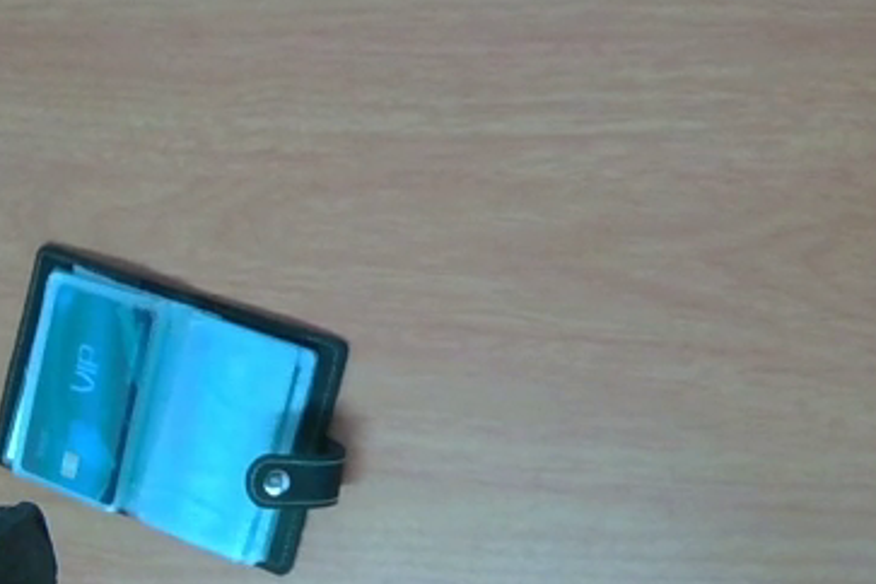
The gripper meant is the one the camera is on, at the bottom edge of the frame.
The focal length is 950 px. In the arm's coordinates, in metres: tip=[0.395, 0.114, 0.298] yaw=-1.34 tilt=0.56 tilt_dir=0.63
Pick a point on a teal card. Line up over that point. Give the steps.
Teal card: pixel (78, 384)
Going straight down, the gripper lands at: (658, 347)
Gap right in the picture ≈ -0.251 m
Gap up in the picture ≈ -0.021 m
Picture right, in the arm's axes = (cos(yaw), sin(yaw)) = (cos(-1.34), sin(-1.34)) = (0.229, -0.973)
Picture up, in the arm's axes = (-sin(yaw), cos(yaw)) = (0.973, 0.229)
Move = gap right × picture right + gap up × picture up = -0.251 × (0.229, -0.973) + (-0.021) × (0.973, 0.229) = (-0.078, 0.239) m
Target = tip + move = (0.395, 0.114) + (-0.078, 0.239) = (0.317, 0.353) m
Length of the move = √((-0.078)² + 0.239²) = 0.251 m
Lined up already (within 0.02 m)? 0.251 ≥ 0.02, so no
